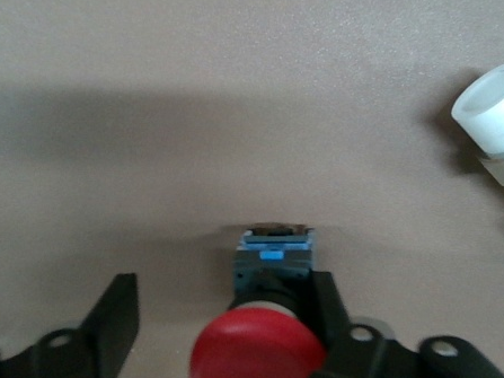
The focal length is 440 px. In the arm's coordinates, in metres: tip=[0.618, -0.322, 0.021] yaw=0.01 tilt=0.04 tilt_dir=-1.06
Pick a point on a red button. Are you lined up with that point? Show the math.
Red button: at (259, 355)
Spot straight below the gripper: (225, 293)
Offset right in the image ≈ 0.012 m
Offset up in the image ≈ 0.000 m
Image right, in the arm's axes = (cos(yaw), sin(yaw)) = (cos(0.01), sin(0.01)) = (1.000, 0.010)
Image up, in the arm's axes = (-sin(yaw), cos(yaw)) = (-0.010, 1.000)
Move = offset right × image right + offset up × image up = 0.012 × (1.000, 0.010) + 0.000 × (-0.010, 1.000) = (0.012, 0.000) m
Target = tip + move = (0.618, -0.322) + (0.012, 0.000) = (0.630, -0.322) m
Distance to move = √(0.012² + 0.000²) = 0.012 m
Lined up (within 0.02 m)? 0.012 < 0.02, so yes
